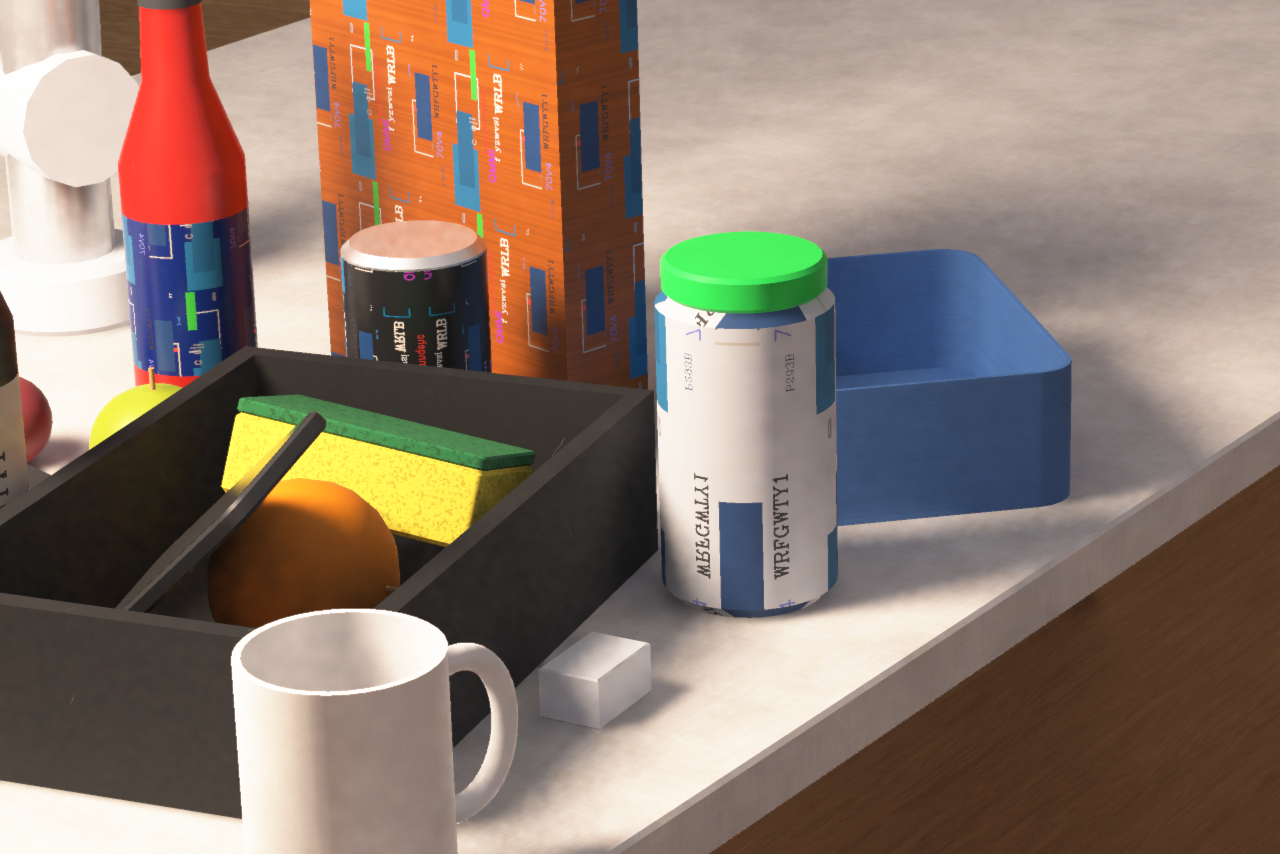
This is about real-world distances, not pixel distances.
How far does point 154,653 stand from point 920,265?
57.4 centimetres

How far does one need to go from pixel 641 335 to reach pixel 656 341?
0.217m

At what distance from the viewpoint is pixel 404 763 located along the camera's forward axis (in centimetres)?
128.0

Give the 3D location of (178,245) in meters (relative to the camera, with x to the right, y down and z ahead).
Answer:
(-0.216, -0.085, 1.734)

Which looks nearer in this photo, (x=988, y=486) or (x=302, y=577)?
(x=302, y=577)

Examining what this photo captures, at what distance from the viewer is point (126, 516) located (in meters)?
1.580

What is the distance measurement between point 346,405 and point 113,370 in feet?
0.880

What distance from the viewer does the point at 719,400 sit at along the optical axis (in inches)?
60.29

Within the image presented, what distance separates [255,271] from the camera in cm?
204.6

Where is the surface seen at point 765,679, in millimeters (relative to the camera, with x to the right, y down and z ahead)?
(51, 103, 1509)

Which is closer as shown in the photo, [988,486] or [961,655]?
[961,655]

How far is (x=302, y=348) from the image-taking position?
1919 millimetres

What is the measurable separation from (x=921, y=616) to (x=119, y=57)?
14.935ft

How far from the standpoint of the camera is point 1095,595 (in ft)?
12.571

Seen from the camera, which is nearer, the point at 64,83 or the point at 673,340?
the point at 673,340

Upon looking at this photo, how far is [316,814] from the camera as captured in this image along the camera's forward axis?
4.194 ft

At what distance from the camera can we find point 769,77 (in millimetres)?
2408
